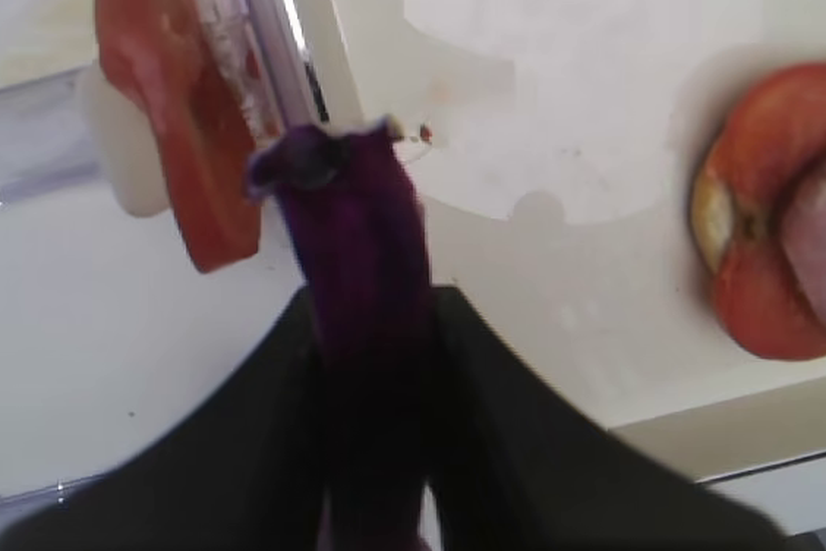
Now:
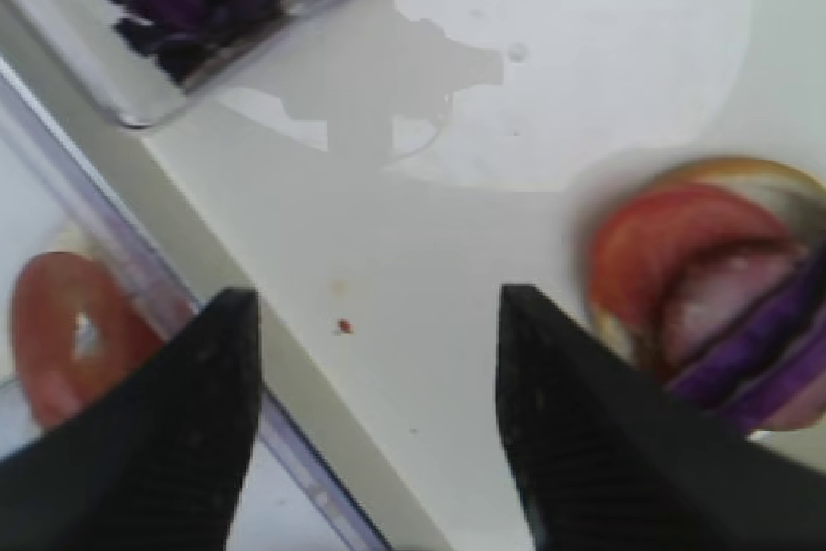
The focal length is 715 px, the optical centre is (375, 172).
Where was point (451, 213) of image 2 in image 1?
[585, 37]
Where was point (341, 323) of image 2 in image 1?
[423, 128]
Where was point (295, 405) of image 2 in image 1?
hidden
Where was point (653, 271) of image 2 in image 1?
[793, 146]
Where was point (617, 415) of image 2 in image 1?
on the gripper
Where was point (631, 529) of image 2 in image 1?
on the gripper
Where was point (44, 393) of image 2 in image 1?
[126, 45]
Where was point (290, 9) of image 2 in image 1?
out of view
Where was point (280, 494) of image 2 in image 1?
hidden
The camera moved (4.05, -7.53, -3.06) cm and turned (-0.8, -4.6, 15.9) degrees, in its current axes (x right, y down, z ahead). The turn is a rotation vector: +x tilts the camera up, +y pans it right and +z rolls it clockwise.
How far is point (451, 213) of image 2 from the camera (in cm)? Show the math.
Match in image 1: (585, 37)
Lens distortion: small
Without the rotation = (585, 37) rotated by (0.8, 4.6, -15.9) degrees = (601, -39)
Parallax in y = -39 − 213 = -252 px
Pixels from centre = -39 − 172 = -211 px
Depth = (focal length × move down − pixels from centre × move ahead) / parallax = (715 × (-7.53) − (-211) × (-3.06)) / (-252) = (-5383.95 − 645.66) / (-252) = -6029.61 / (-252) = 23.9 cm
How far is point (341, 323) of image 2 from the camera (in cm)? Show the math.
Match in image 1: (423, 128)
Lens distortion: small
Without the rotation = (423, 128) rotated by (0.8, 4.6, -15.9) degrees = (465, 98)
Parallax in y = 98 − 323 = -225 px
Pixels from centre = 98 − 172 = -74 px
Depth = (focal length × move down − pixels from centre × move ahead) / parallax = (715 × (-7.53) − (-74) × (-3.06)) / (-225) = (-5383.95 − 226.44) / (-225) = -5610.39 / (-225) = 24.9 cm
